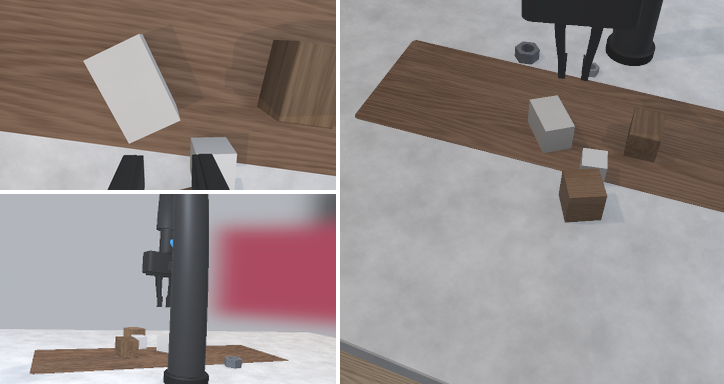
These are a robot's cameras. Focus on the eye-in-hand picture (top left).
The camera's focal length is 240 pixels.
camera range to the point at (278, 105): 20 centimeters
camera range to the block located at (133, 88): 19 centimeters
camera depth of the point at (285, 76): 20 centimeters
